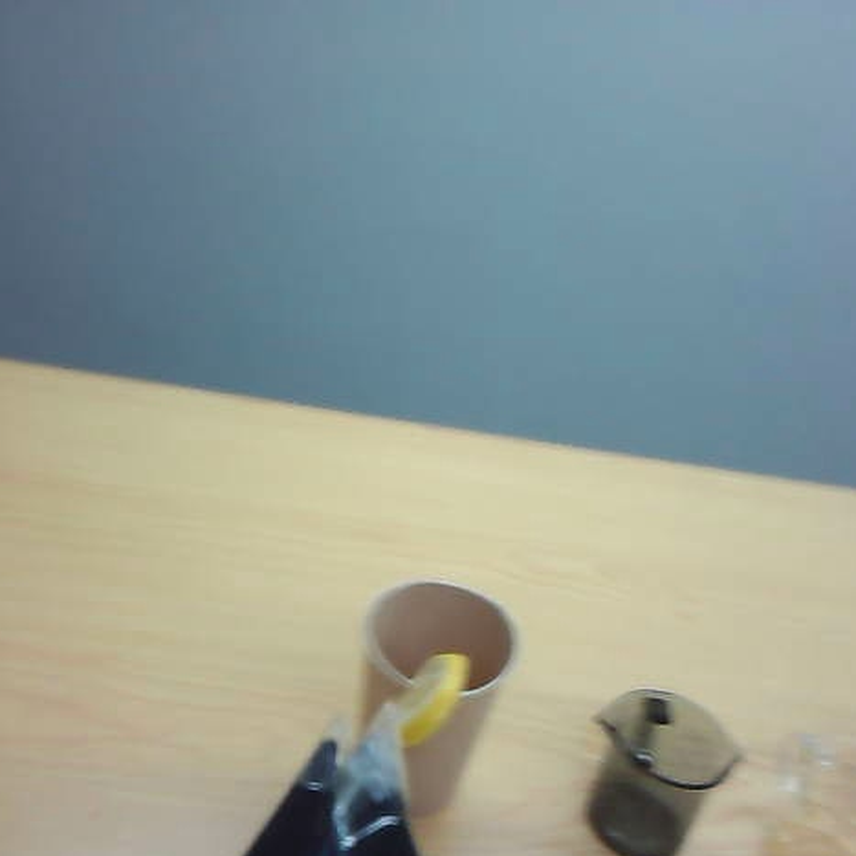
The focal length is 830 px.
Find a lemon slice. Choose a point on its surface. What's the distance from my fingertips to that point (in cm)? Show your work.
Where the fingertips would meet: pixel (344, 775), depth ≈ 9.5 cm
Lemon slice: pixel (440, 679), depth ≈ 34.0 cm
Ahead = object depth − fingertip depth = 34.0 − 9.5 = 24.5 cm
Right of the fingertips ≈ 1.5 cm
Down from the fingertips ≈ 5.9 cm
Total distance = √(ahead² + right² + down²) = √(24.5² + 1.5² + 5.9²) = 25.2 cm
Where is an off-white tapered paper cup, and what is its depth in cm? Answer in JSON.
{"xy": [420, 618], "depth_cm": 41.8}
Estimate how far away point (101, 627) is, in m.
0.481
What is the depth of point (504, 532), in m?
0.635
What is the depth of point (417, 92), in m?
0.921
